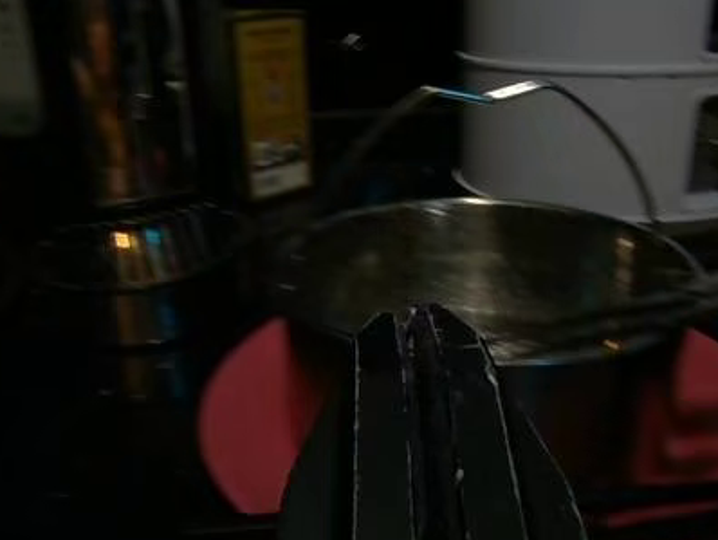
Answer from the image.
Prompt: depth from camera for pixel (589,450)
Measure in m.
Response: Looks like 0.193 metres.

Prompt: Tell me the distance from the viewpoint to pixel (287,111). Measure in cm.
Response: 57.1 centimetres, roughly.

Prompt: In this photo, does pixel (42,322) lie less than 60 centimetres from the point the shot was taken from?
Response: yes

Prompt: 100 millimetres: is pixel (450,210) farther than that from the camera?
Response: yes

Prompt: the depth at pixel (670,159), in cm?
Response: Pixel (670,159) sits about 46.8 centimetres away.

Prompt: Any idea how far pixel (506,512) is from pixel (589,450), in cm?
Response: Somewhere around 13.4 centimetres.

